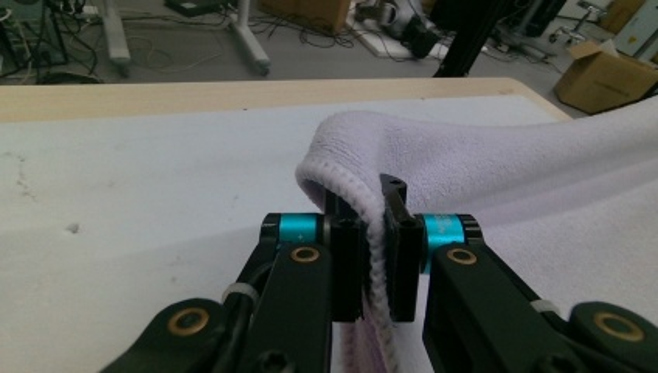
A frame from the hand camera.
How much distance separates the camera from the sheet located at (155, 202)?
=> 19.2 cm
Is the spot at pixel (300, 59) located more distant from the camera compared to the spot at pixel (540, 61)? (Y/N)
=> N
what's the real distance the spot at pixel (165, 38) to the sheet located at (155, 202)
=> 168.3 cm
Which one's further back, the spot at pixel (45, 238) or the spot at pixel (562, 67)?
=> The spot at pixel (562, 67)
